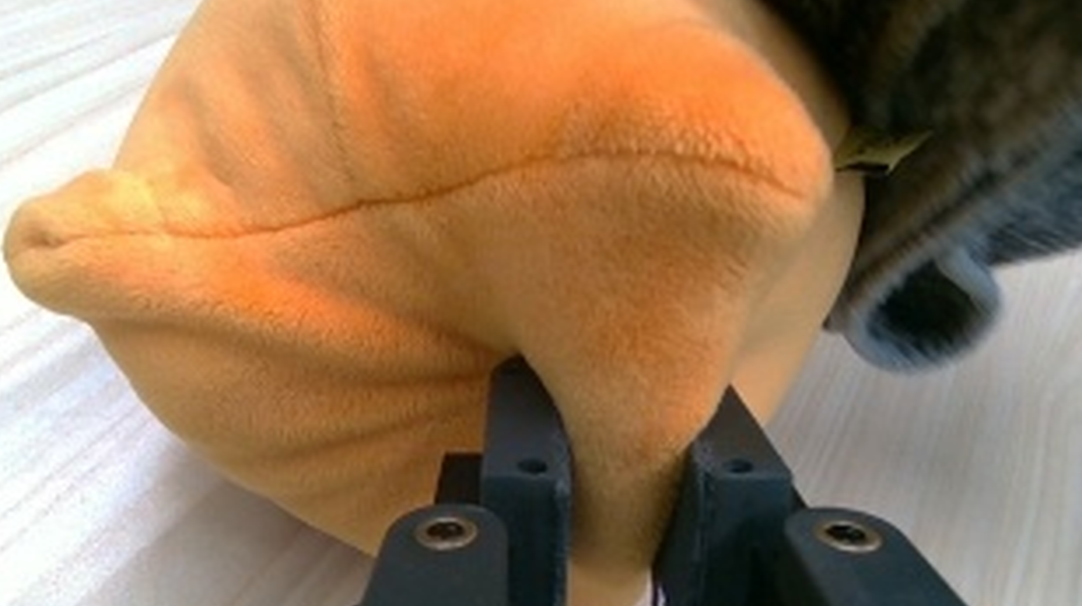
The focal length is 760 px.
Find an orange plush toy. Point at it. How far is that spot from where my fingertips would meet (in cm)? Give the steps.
Where the fingertips would meet: at (600, 429), depth ≈ 11.4 cm
Orange plush toy: at (463, 222), depth ≈ 10.0 cm
Forward = object depth - fingertip depth = 10.0 - 11.4 = -1.4 cm
Right of the fingertips ≈ -1.9 cm
Down from the fingertips ≈ -2.8 cm
Total distance = √(forward² + right² + down²) = √((-1.4)² + (-1.9)² + (-2.8)²) = 3.7 cm
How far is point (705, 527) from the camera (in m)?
0.08
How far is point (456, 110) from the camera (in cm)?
9.9
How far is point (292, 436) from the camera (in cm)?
11.4
